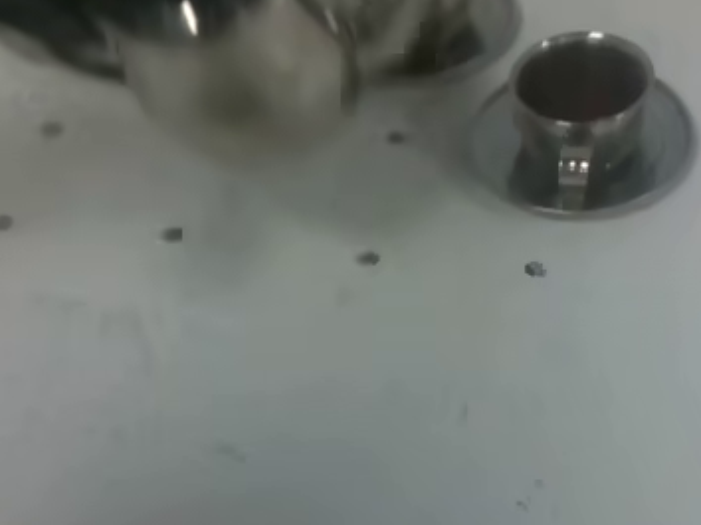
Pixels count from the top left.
Can you tell how far the point at column 575, row 484 is from the camera? Round it.

40 cm

depth of the point at column 452, row 56
Round it.

57 cm

Between the point at column 260, row 270 and the point at column 575, row 484, how far is it? Round it.

16 cm

I want to know how far the point at column 387, row 315 is from the camera. Round it.

47 cm

If I'm looking through this camera, how far away is the point at column 260, row 270? Round it.

50 cm

Tell me the distance from the viewpoint to the point at column 270, row 226. Round it.

52 cm

